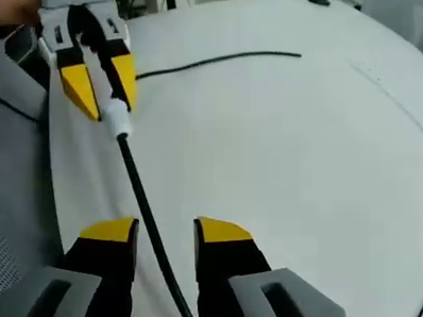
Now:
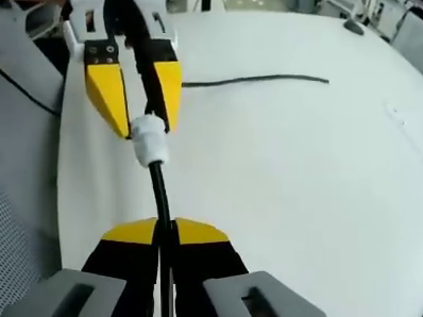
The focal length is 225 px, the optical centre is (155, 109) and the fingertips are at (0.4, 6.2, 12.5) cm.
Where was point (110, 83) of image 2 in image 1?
[79, 79]
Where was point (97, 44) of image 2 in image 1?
[66, 51]
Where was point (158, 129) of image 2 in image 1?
[121, 109]
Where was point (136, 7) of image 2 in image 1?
[93, 17]
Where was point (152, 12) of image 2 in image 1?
[106, 18]
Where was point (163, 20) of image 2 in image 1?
[116, 24]
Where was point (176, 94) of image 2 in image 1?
[132, 79]
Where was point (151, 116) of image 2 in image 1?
[115, 99]
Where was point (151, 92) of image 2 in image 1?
[113, 81]
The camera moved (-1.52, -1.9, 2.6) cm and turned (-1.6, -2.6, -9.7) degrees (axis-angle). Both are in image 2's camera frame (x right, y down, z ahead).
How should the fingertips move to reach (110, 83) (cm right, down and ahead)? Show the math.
Same point in image 1: (79, 79)
Lens distortion: too large to triangulate
Depth by eye: about 13.7 cm
Right of the camera = (x - centre x) * depth / focal length = (110 - 155) * 13.7 / 225 = -2.7 cm
Down from the camera = (y - centre y) * depth / focal length = (83 - 109) * 13.7 / 225 = -1.6 cm
From the fingertips = (right, down, depth) - fingertips = (-2.7, -1.6, 13.7) - (0.4, 6.2, 12.5) = (-3.1, -7.8, 1.2) cm
Between the fingers? no
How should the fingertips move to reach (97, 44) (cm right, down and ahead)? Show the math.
Same point in image 1: (66, 51)
Lens distortion: too large to triangulate
Depth by eye: about 14.7 cm
Right of the camera: about -4.0 cm
Down from the camera: about -4.5 cm
From the fingertips = (right, down, depth) - fingertips = (-4.0, -4.5, 14.7) - (0.4, 6.2, 12.5) = (-4.4, -10.7, 2.2) cm
Between the fingers? no
